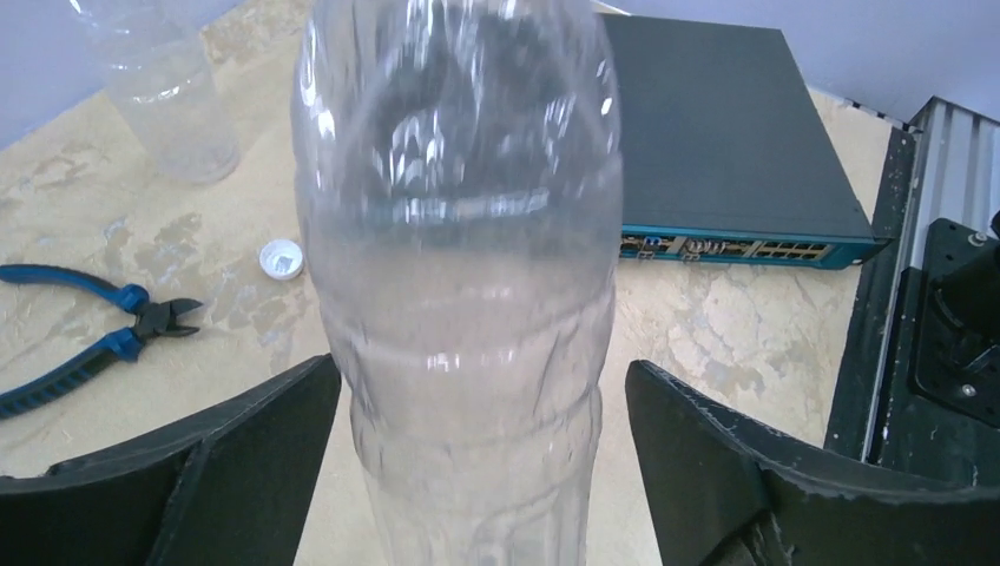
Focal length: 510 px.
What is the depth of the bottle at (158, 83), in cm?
34.7
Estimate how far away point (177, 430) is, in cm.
9.2
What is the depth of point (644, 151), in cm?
44.6
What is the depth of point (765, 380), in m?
0.39
